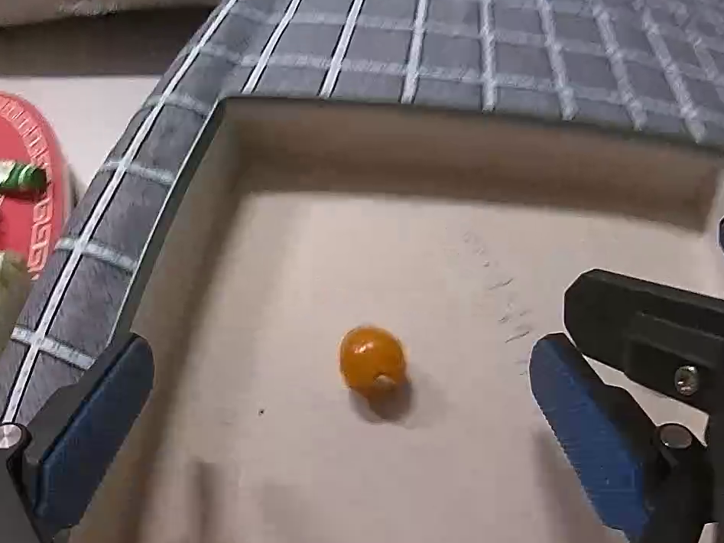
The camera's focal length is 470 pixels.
Operator: Tell me the move, in the camera's own directions (left/right, up/down, forward/back), that brings the orange tomato at (372, 354) to where the grey checked cloth at (644, 30) is. Use cm.
Robot: 19.0 cm to the right / 15.5 cm up / 12.5 cm forward
Operator: Is the orange tomato at (372, 354) too wide to fit between the fingers when they open to 3 cm? Write 1 for yes and 0 for no.
Robot: 0
